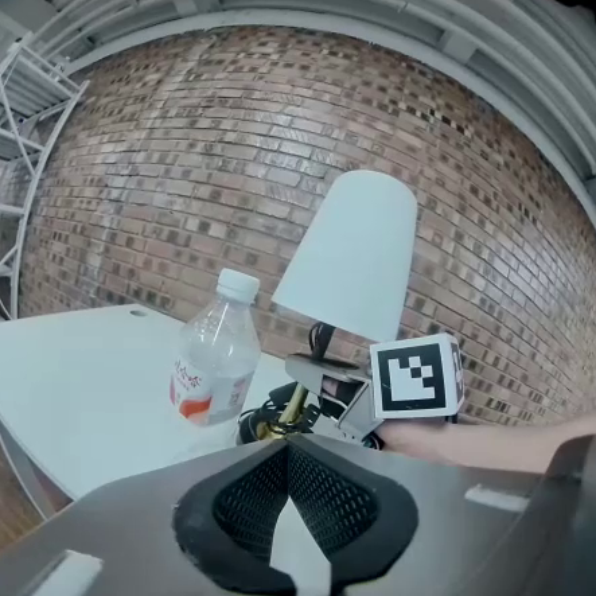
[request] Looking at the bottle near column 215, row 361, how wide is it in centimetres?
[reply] 6
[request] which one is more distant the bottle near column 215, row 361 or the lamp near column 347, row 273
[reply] lamp
